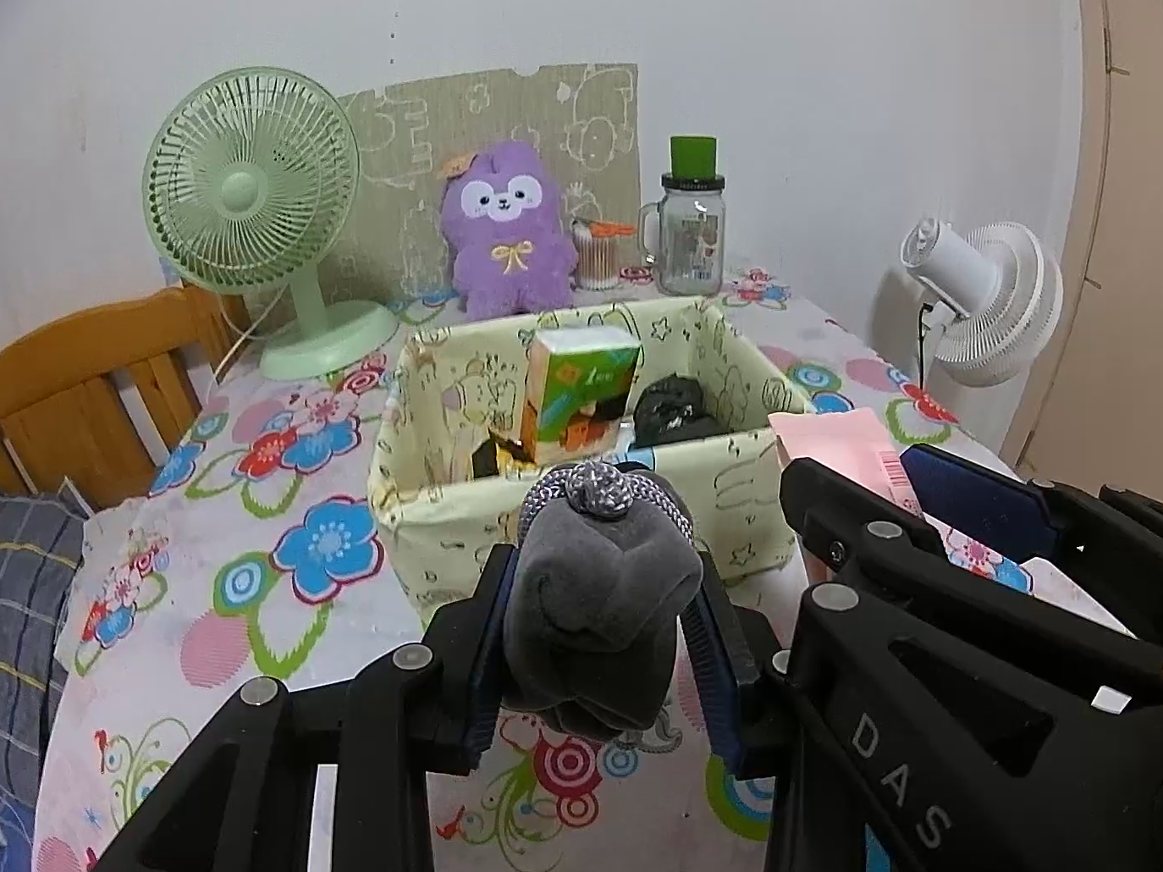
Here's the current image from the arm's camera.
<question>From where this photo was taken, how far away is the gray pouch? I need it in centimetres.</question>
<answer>7.9</answer>
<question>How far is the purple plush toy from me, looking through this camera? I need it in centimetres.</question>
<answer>52.4</answer>
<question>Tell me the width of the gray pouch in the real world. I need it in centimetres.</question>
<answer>2.9</answer>
